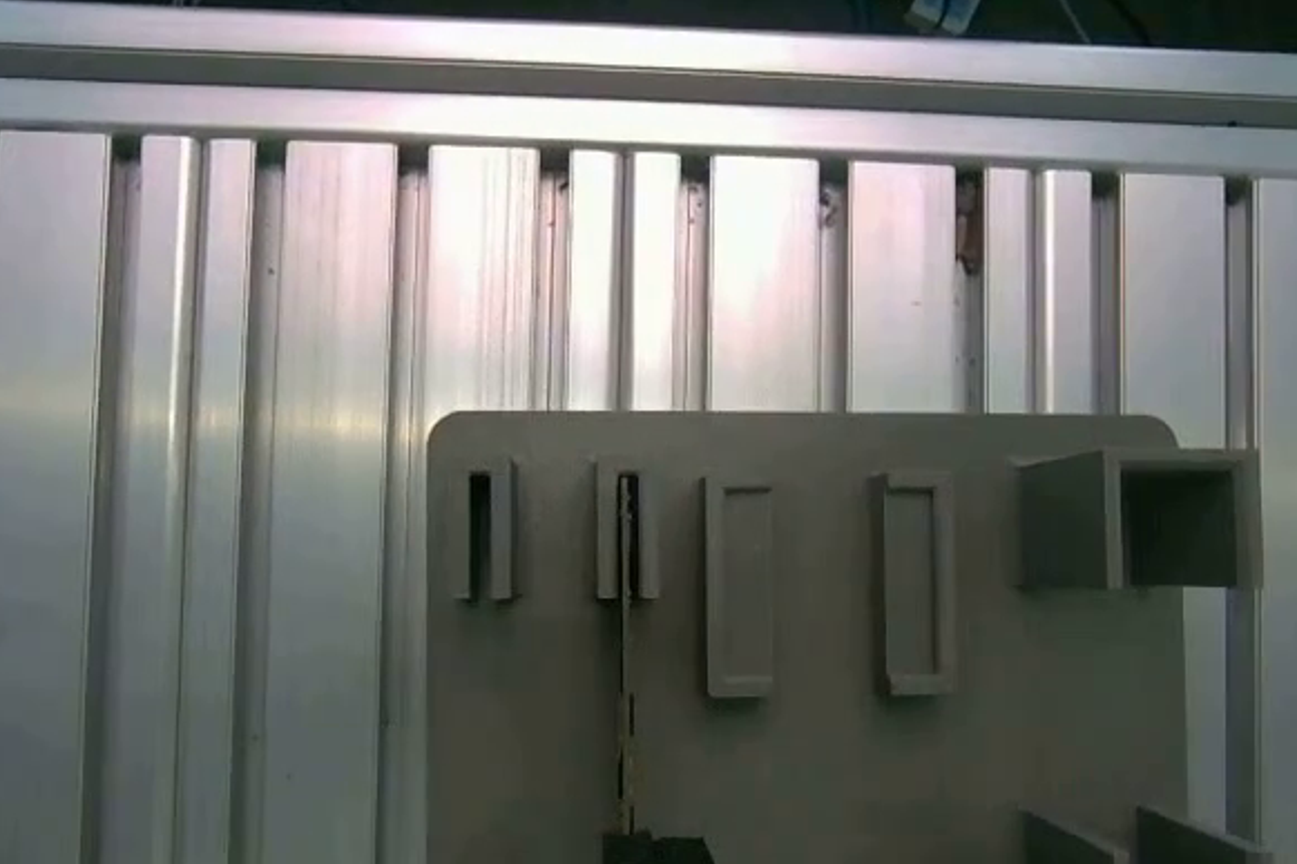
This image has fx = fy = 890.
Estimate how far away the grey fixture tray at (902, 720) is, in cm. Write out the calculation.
Real size ≈ 20.5 cm
Edges: (430, 723), (1184, 728)
Size in pixels = sqrt((1184 - 430)^2 + (728 - 723)^2) = 754 px
Distance = focal length * real size / size in pixels = 890 * 20.5 / 754 = 24.2 cm
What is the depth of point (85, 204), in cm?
24.4
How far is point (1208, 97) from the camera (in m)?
0.255
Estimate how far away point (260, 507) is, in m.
0.244
